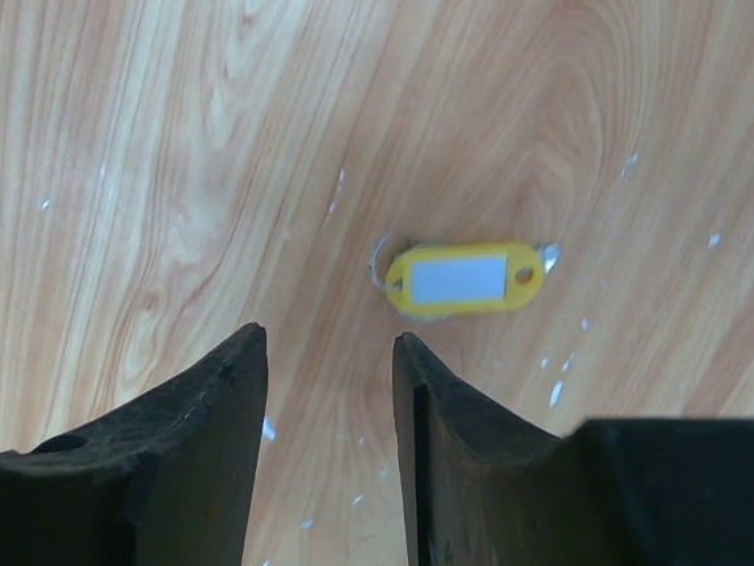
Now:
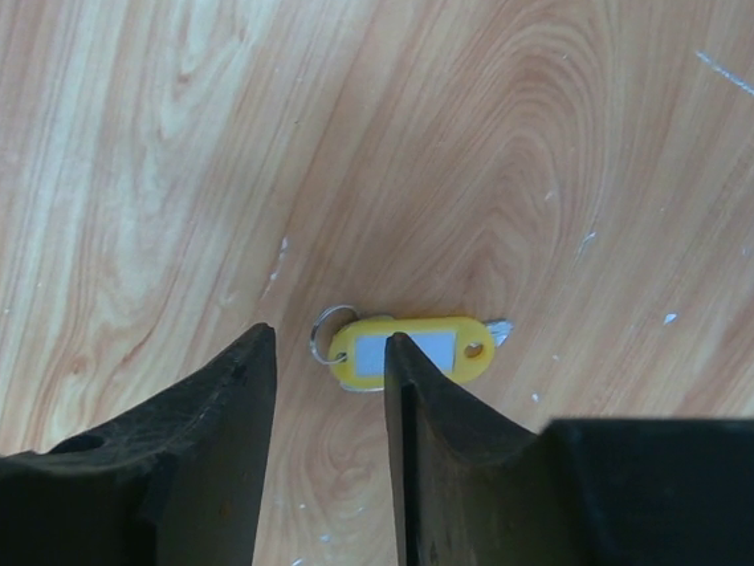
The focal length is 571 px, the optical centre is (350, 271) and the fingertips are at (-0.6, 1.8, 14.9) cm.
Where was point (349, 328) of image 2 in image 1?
[404, 256]
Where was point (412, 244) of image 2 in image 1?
[462, 171]
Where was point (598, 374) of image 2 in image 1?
[645, 300]
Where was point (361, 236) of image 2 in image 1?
[413, 166]
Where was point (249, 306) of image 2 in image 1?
[309, 239]
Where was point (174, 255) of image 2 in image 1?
[239, 188]
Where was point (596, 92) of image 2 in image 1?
[632, 16]
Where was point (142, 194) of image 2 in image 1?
[210, 129]
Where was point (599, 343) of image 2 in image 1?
[645, 268]
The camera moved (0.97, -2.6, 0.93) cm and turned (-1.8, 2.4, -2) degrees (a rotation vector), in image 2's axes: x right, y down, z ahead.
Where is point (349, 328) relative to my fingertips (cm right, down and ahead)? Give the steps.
In image 1: (404, 256)
Lens distortion: small
Corrected for the turn = (404, 256) rotated by (1.8, -2.4, 2) degrees = (381, 240)
Shift in y = 240 - 328 = -88 px
Pixels from centre = 240 - 271 = -31 px
Depth = (focal length × move down - pixels from centre × move ahead) / shift = (571 × (-2.6) - (-31) × 0.93) / (-88) = (-1484.6 - (-28.83)) / (-88) = -1455.77 / (-88) = 16.5 cm
Right of the camera = (x - centre x) × depth / focal length = (349 - 350) × 16.5 / 571 = 0.0 cm
Down from the camera = (y - centre y) × depth / focal length = (328 - 271) × 16.5 / 571 = 1.6 cm
Offset = (right, down, depth) - fingertips = (0.0, 1.6, 16.5) - (-0.6, 1.8, 14.9) = (0.6, -0.2, 1.6) cm
Between the fingers? maybe
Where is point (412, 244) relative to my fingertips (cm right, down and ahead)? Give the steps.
In image 1: (462, 171)
Lens distortion: small
Corrected for the turn = (462, 171) rotated by (1.8, -2.4, 2) degrees = (442, 157)
Shift in y = 157 - 244 = -87 px
Pixels from centre = 157 - 271 = -114 px
Depth = (focal length × move down - pixels from centre × move ahead) / shift = (571 × (-2.6) - (-114) × 0.93) / (-87) = (-1484.6 - (-106.02)) / (-87) = -1378.58 / (-87) = 15.8 cm
Right of the camera = (x - centre x) × depth / focal length = (412 - 350) × 15.8 / 571 = 1.7 cm
Down from the camera = (y - centre y) × depth / focal length = (244 - 271) × 15.8 / 571 = -0.7 cm
Offset = (right, down, depth) - fingertips = (1.7, -0.7, 15.8) - (-0.6, 1.8, 14.9) = (2.3, -2.5, 0.9) cm
Between the fingers? no
